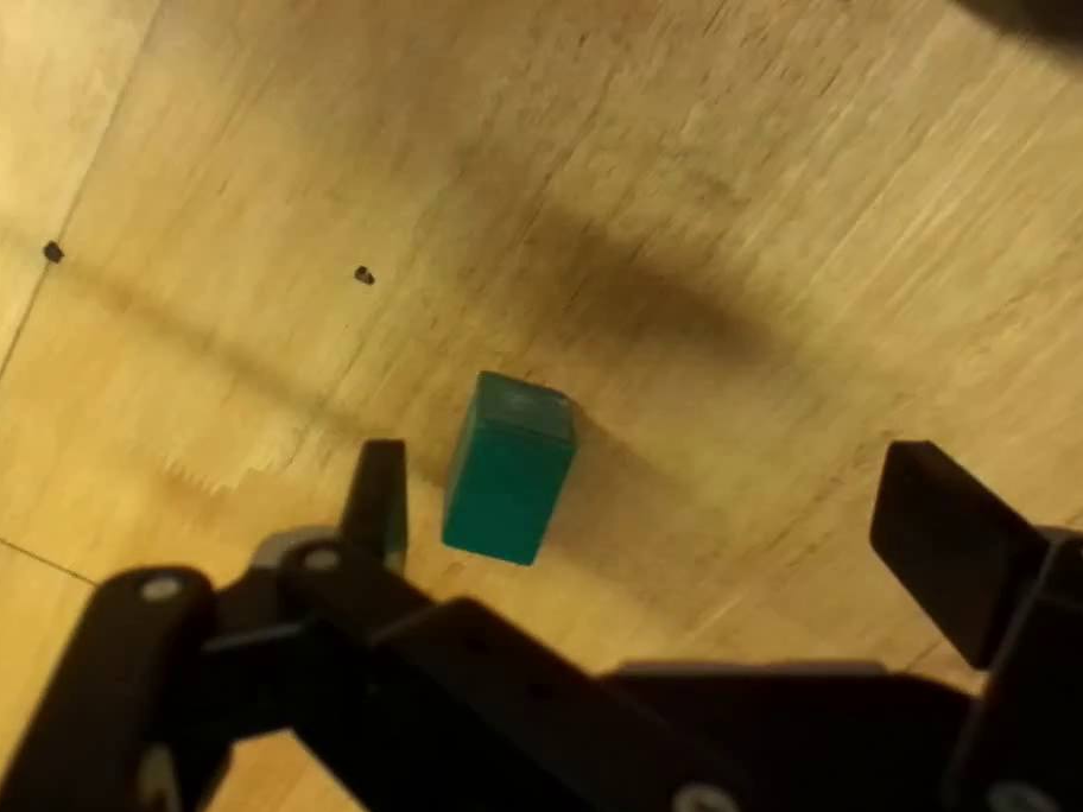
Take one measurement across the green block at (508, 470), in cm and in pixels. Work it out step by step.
True span ~ 5.0 cm
Edges: (483, 553), (536, 384)
Span in pixels = sqrt((536 - 483)**2 + (553 - 384)**2) = 177 px
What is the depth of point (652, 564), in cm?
27.6
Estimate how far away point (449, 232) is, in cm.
23.7
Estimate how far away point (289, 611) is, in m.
0.109
